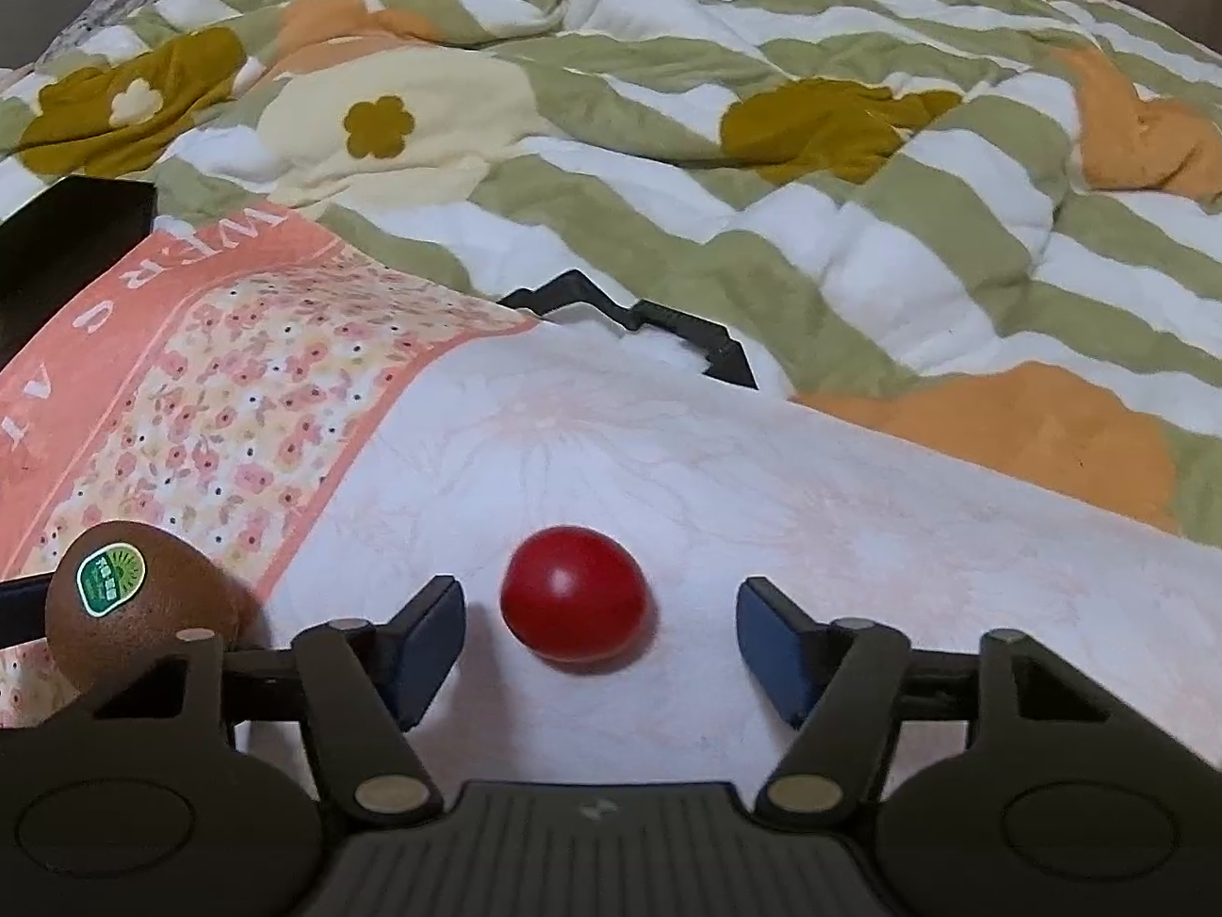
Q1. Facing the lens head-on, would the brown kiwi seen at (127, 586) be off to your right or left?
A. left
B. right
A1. B

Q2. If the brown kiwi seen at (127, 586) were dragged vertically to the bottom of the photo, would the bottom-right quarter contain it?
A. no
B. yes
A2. A

